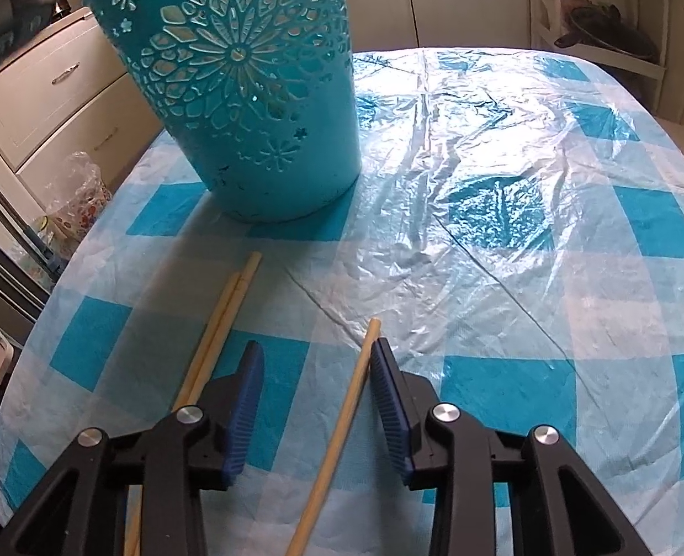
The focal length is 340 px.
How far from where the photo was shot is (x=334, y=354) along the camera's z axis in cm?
13.6

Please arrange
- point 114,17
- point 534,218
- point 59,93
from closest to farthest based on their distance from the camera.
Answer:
1. point 114,17
2. point 534,218
3. point 59,93

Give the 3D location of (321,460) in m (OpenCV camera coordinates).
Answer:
(-0.006, 0.066, 0.110)

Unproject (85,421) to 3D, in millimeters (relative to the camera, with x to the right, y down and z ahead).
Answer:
(-134, 78, 130)

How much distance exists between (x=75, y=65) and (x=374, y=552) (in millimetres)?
1490

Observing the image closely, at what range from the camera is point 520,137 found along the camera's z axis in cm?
19.7

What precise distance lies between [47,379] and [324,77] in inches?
9.44

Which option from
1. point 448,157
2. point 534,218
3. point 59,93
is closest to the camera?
point 534,218

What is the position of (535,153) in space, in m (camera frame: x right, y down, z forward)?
(0.127, -0.079, 0.185)

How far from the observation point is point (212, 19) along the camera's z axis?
9.3 centimetres

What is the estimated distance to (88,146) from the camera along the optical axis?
94.3 cm

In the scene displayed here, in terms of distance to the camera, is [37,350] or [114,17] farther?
[37,350]

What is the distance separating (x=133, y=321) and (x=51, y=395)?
79 mm

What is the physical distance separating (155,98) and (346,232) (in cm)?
11.9

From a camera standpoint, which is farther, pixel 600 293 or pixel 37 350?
pixel 37 350

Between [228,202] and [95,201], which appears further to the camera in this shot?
[95,201]

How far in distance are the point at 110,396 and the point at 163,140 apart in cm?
26.1

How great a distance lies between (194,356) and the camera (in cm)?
14.6

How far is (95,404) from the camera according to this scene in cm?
13.6

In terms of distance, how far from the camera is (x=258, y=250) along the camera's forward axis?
180mm

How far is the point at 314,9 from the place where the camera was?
0.109 m

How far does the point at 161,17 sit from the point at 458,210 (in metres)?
0.165

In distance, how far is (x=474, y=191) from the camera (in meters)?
0.175
